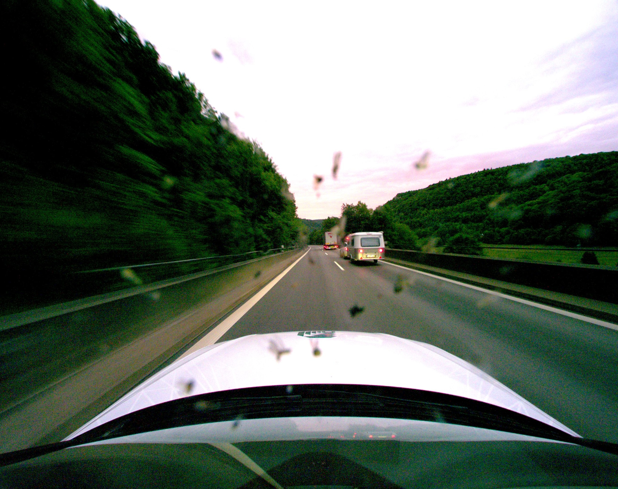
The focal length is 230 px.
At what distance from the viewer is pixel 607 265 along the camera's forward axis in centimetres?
514

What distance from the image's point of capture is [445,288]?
7.36 m

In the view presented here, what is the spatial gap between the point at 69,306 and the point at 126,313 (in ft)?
2.22

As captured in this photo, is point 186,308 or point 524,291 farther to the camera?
point 524,291

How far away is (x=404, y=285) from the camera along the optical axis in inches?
319

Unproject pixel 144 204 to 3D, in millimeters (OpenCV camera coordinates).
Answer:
(-8018, -1788, 10990)

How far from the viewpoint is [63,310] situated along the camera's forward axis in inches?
101

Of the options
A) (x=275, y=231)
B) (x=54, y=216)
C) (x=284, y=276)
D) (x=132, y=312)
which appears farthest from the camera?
(x=275, y=231)

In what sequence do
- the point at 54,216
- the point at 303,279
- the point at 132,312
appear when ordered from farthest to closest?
the point at 303,279, the point at 54,216, the point at 132,312

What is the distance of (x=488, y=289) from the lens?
704cm

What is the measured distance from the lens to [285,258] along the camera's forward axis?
20745 millimetres

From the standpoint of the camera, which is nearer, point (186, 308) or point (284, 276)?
point (186, 308)

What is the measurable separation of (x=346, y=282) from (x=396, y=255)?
10.2 metres

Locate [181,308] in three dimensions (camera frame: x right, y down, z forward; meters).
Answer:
(-2.66, 1.29, 4.65)

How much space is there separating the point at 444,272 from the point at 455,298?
4.37 meters

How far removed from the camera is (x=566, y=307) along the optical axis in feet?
16.5

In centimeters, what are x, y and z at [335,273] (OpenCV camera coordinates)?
(114, 153, 1189)

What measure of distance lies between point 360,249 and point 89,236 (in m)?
12.2

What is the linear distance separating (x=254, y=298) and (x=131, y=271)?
5.24m

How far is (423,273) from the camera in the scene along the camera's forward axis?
11.0 m

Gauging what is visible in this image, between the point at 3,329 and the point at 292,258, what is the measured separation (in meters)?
21.2

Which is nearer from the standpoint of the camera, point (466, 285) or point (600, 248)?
point (600, 248)

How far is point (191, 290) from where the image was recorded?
16.8 feet
